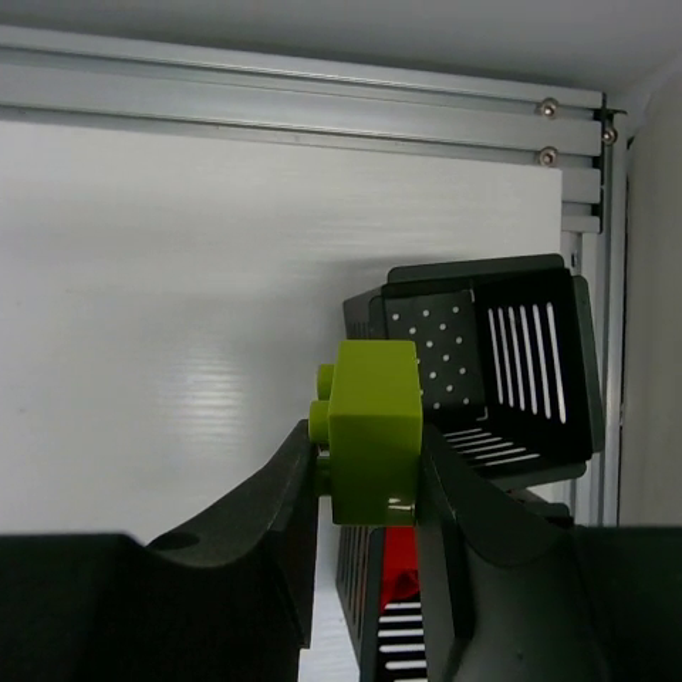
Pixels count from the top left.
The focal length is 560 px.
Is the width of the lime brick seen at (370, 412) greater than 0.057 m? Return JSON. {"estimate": false}
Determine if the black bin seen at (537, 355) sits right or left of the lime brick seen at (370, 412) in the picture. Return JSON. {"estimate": "right"}
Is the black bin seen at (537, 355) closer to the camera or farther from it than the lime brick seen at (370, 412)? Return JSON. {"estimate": "farther"}
